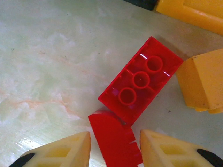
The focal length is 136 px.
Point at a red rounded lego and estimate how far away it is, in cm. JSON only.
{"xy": [113, 139], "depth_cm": 9.0}
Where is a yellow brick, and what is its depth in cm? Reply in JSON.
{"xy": [204, 81], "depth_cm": 9.2}
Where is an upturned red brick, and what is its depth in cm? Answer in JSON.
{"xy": [141, 80], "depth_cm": 10.6}
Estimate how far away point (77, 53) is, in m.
0.13
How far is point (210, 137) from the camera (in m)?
0.12
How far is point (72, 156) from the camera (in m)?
0.06
